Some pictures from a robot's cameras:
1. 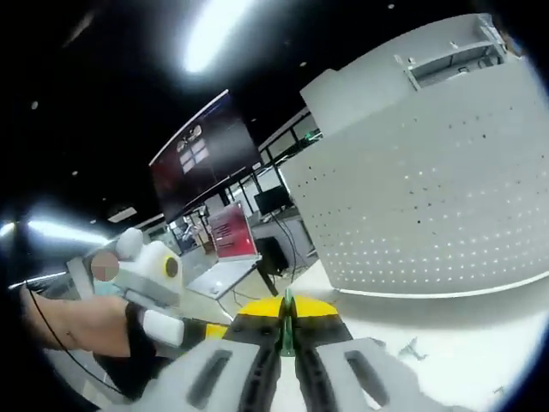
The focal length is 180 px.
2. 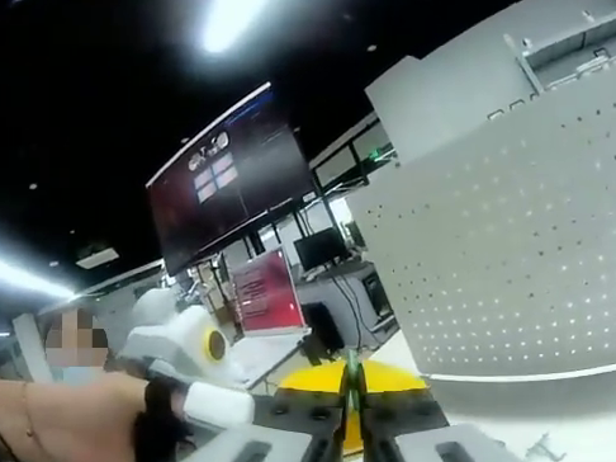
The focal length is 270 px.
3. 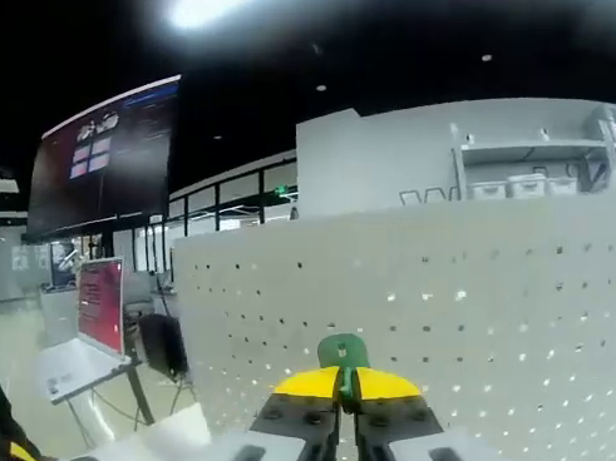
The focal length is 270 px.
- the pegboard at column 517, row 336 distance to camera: 0.13 m.
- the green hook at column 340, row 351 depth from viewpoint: 0.12 m.
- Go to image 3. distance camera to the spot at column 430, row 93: 2.31 m.
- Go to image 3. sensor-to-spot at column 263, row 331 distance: 0.24 m.
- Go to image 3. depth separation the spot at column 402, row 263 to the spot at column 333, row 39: 1.60 m.
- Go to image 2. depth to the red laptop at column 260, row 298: 0.81 m.
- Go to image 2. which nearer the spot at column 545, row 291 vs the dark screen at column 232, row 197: The spot at column 545, row 291.
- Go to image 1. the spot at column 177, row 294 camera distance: 0.16 m.
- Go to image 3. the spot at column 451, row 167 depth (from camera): 2.29 m.
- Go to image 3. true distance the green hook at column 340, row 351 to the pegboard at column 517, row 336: 0.13 m.
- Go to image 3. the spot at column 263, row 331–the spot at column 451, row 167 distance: 2.61 m.
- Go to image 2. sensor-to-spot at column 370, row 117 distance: 3.57 m.
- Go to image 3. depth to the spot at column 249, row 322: 0.25 m.
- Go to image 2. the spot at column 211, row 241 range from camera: 0.74 m.
